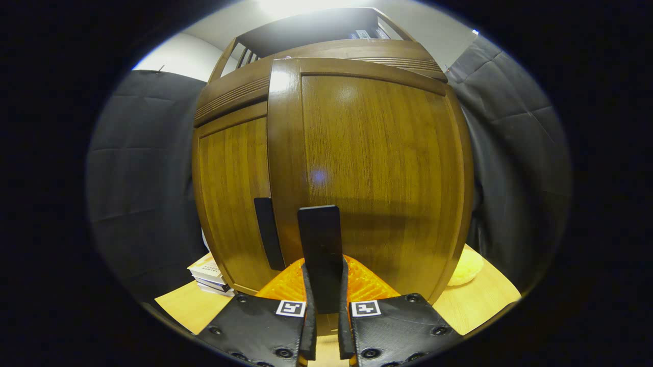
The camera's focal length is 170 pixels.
What is the Euclidean distance between the spot at (x=329, y=199) and the spot at (x=208, y=267)? Use meters. -> 0.545 metres
What is the Euclidean distance between the spot at (x=406, y=95) and the spot at (x=347, y=214)? Use meters. -> 0.200 metres
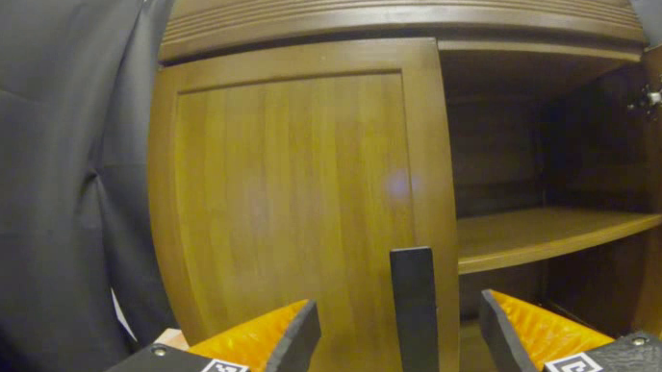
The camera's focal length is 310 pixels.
What is the Euclidean distance between the spot at (x=183, y=58) and the spot at (x=354, y=169)? Use meters. -> 0.105 metres
What is the Euclidean distance between the spot at (x=284, y=110) and the spot at (x=181, y=160)? Use meters. -> 0.056 metres
